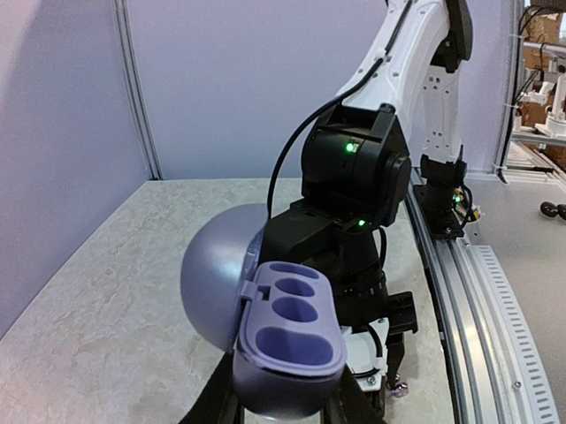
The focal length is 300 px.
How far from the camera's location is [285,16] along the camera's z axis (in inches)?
24.30

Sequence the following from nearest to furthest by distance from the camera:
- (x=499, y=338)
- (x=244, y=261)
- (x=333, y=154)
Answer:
(x=244, y=261) → (x=333, y=154) → (x=499, y=338)

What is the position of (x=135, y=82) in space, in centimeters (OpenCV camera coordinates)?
(-42.2, -36.6, 75.7)

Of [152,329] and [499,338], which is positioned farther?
[152,329]

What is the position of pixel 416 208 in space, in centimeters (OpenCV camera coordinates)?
(28.3, 0.2, 58.2)

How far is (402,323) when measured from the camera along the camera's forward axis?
23.4cm

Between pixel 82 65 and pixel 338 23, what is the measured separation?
0.62 m

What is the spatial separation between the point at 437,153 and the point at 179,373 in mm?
518

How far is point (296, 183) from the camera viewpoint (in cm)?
74.0

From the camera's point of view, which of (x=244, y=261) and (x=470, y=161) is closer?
(x=244, y=261)

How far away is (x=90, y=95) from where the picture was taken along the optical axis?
608 millimetres

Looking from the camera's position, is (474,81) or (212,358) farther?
(474,81)

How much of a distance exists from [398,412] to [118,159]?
2.729 ft

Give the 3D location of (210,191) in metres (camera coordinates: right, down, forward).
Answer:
(-0.176, -0.042, 0.747)

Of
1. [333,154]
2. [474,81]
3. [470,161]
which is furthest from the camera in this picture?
[470,161]

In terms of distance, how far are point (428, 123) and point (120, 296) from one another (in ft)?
1.91

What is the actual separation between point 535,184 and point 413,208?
43.8cm

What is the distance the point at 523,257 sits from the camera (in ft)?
1.38

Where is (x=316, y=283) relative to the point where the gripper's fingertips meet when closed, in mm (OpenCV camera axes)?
(12, -27, 5)

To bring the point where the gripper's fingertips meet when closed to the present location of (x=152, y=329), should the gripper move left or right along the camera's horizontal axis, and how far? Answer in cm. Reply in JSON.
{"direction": "left", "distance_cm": 18.7}

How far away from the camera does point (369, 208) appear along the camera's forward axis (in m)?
0.22

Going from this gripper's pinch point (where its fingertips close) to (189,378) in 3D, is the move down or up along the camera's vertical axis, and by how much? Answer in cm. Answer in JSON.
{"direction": "down", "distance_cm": 15.9}

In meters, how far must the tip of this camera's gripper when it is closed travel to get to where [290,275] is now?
0.03

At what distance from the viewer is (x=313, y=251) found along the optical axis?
200mm

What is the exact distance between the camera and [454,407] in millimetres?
249

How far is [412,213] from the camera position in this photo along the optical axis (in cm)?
58.0

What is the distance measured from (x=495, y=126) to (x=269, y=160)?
635mm
